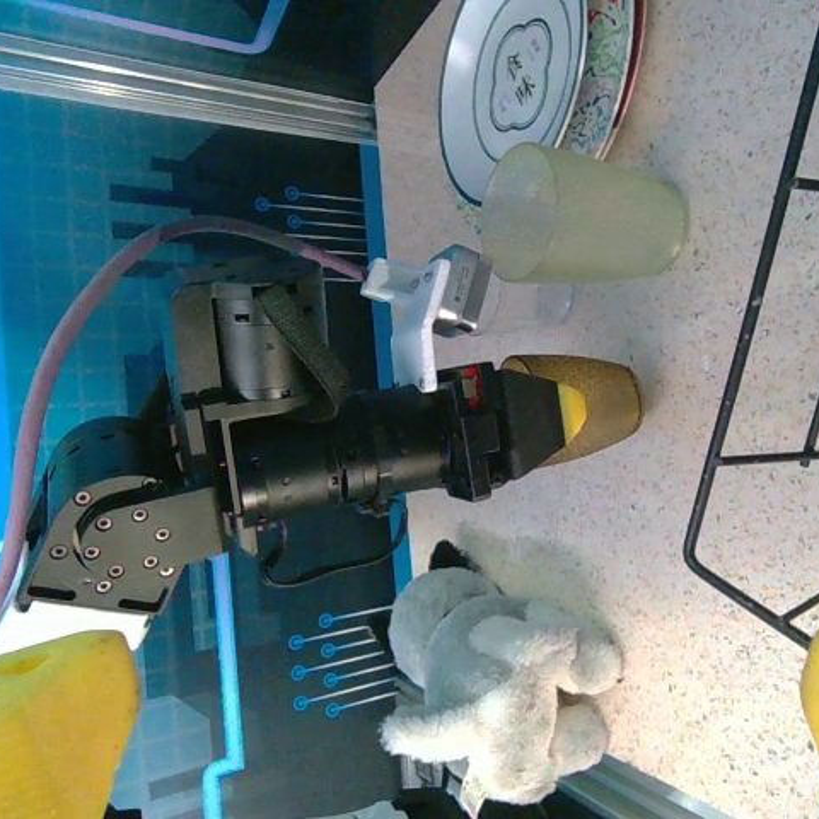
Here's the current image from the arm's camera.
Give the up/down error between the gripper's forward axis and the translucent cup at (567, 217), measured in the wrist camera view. 9 mm up
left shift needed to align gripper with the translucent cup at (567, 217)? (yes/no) no
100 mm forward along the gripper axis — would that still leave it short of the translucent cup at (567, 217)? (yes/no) yes
